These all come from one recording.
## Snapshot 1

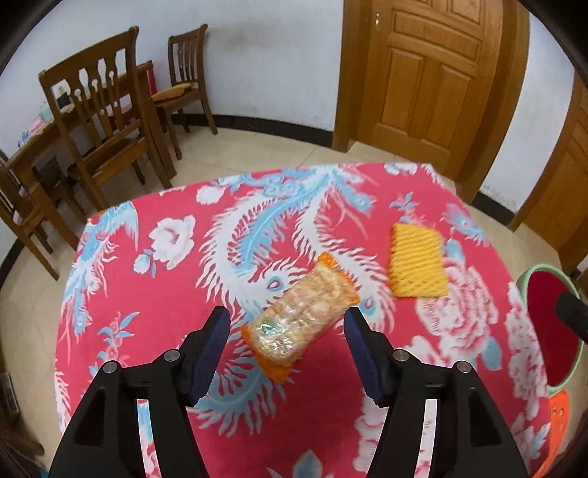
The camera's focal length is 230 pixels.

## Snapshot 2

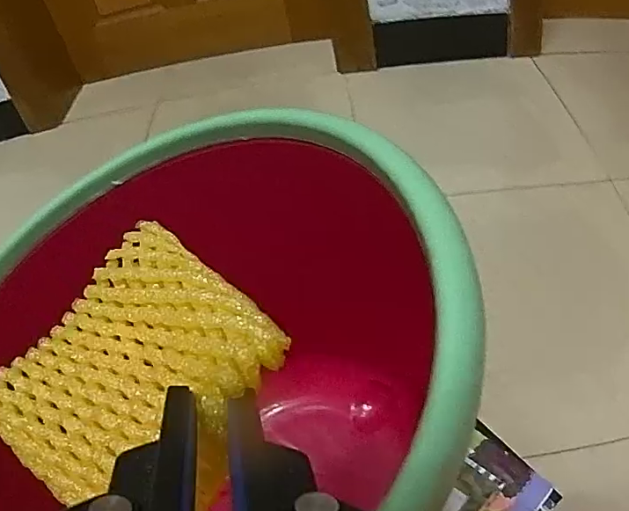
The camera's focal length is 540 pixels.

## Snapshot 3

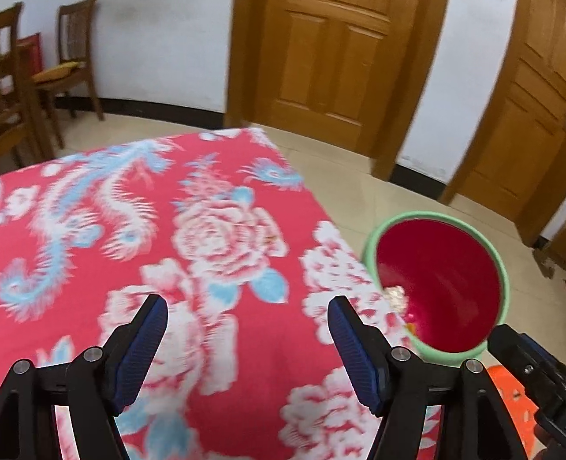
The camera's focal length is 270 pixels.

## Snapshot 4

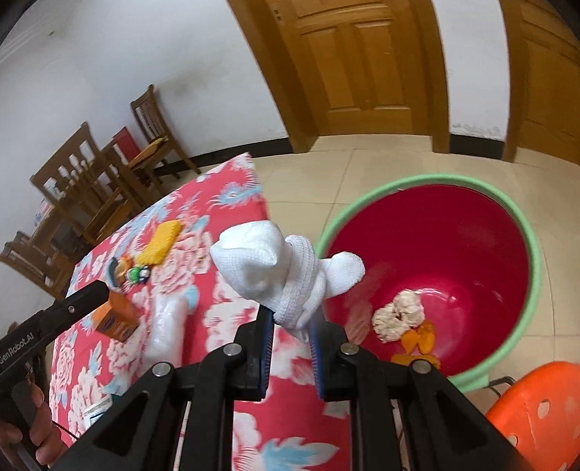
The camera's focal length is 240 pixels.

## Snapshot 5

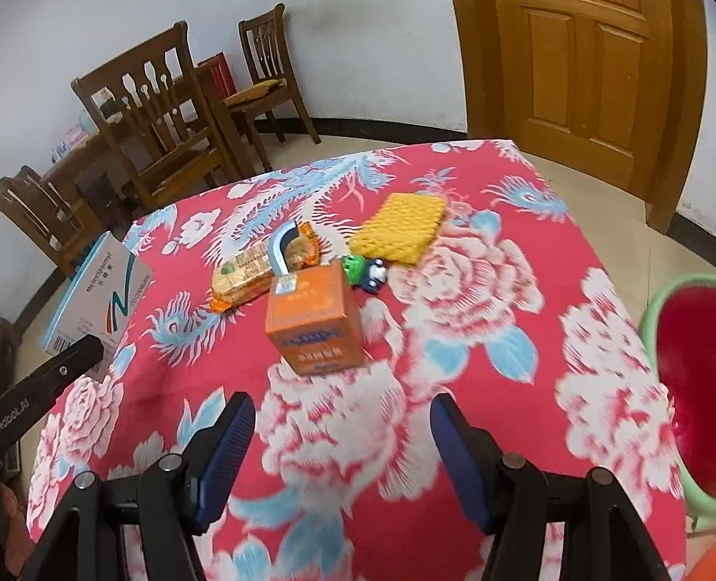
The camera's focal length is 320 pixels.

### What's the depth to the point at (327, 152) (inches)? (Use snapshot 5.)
66.7

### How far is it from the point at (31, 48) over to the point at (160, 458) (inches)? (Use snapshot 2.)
59.4

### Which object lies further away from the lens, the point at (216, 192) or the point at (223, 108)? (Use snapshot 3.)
point at (223, 108)

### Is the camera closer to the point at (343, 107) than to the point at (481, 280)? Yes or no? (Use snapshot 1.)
no

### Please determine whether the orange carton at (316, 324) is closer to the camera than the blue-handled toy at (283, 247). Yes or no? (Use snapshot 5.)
yes

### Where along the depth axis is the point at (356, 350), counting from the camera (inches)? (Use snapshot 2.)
15.2

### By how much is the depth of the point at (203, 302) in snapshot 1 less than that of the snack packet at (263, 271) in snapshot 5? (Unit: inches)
2.4

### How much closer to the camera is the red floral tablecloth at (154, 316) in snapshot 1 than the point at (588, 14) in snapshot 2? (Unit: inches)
46.4

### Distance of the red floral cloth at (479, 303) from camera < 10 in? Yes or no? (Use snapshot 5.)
yes

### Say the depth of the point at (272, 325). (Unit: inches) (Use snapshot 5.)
6.5

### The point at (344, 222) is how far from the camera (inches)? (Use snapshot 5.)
11.7

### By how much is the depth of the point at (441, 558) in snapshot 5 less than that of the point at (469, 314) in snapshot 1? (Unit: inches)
2.2

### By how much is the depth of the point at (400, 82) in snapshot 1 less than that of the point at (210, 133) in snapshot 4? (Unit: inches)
27.3

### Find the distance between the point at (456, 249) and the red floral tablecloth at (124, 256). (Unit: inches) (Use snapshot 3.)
19.5

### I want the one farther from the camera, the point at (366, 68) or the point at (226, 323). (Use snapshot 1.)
point at (366, 68)

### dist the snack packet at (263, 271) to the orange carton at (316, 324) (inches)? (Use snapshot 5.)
4.1

